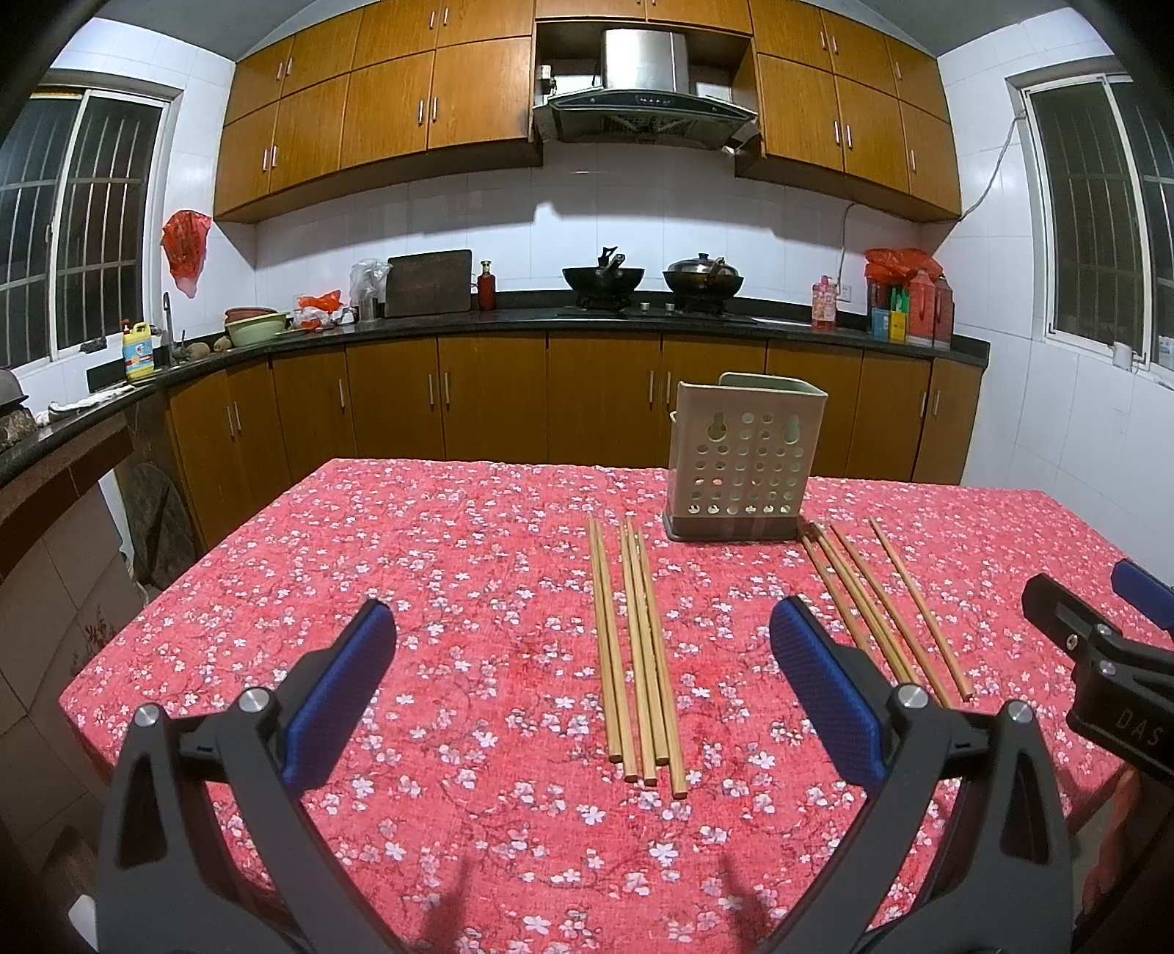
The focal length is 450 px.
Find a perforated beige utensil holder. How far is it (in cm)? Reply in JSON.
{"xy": [743, 432], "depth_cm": 36.4}
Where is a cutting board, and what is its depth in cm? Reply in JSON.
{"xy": [430, 282], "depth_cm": 184.0}
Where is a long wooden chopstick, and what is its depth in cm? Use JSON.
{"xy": [927, 614], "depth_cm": 27.8}
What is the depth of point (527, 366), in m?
1.484
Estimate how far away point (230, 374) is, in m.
1.238
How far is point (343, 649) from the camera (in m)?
0.083
